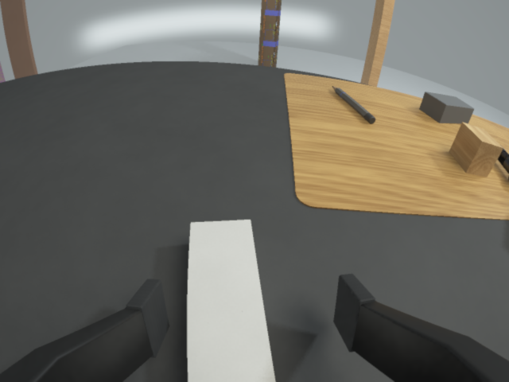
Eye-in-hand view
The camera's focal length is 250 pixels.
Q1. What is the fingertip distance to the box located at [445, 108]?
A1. 40.1 centimetres.

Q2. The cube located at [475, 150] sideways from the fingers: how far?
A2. 24.7 centimetres right.

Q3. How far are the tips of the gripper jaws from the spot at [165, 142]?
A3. 17.7 centimetres.

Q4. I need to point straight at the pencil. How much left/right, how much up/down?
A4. 14.0 centimetres right, 13.6 centimetres up.

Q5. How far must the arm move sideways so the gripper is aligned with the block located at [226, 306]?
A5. 1.0 centimetres left.

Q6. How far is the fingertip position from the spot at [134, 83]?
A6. 40.6 centimetres.

